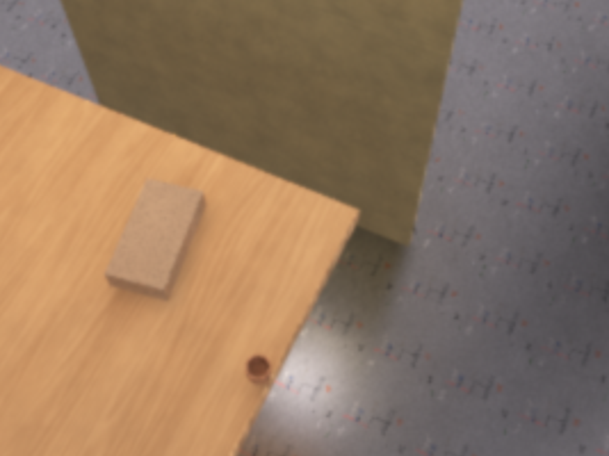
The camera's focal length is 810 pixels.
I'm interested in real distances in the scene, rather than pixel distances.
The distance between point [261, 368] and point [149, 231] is 238 mm.
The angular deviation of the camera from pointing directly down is 28°.
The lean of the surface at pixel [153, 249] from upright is 90°.
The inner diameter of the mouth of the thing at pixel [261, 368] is 27 mm.
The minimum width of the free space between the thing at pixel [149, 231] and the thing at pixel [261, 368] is 141 mm.
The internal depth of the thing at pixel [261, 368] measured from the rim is 20 mm.
